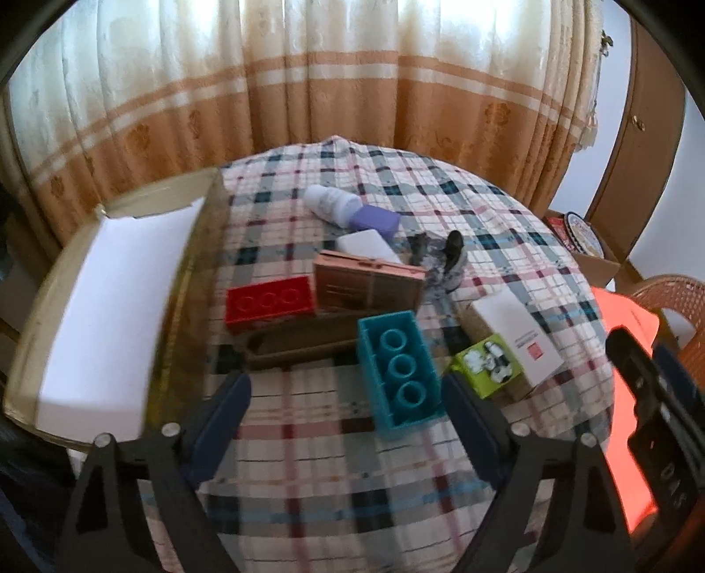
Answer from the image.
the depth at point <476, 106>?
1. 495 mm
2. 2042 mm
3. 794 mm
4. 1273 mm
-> 1.
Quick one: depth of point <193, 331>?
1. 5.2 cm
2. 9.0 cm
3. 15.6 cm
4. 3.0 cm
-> 3.
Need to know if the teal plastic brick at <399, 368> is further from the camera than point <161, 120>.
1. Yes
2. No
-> 2.
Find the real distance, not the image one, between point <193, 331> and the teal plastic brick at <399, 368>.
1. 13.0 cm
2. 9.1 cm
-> 1.
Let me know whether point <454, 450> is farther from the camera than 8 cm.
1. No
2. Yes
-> 2.
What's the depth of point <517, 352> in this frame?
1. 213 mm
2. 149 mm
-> 2.
